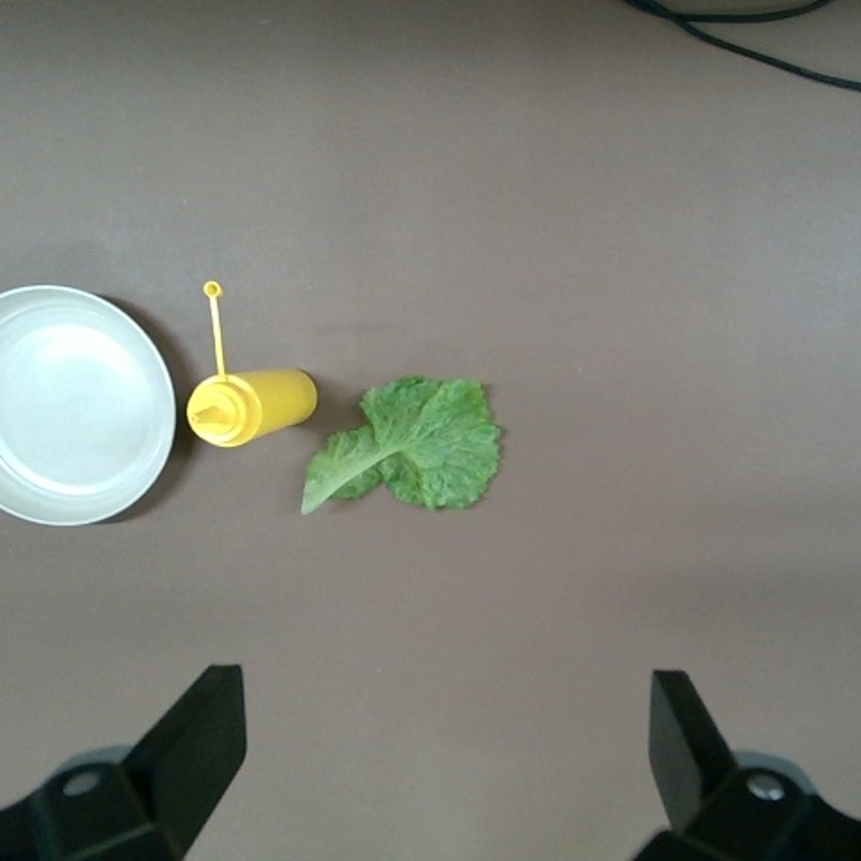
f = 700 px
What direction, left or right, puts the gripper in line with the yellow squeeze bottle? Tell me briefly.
Left for the yellow squeeze bottle.

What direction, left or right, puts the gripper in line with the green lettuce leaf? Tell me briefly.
Left for the green lettuce leaf.

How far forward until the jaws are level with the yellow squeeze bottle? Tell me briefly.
Around 292 mm to go.

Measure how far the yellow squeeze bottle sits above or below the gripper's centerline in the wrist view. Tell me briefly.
A correction of 43 mm up.

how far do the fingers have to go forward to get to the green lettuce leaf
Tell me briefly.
The green lettuce leaf: 408 mm.

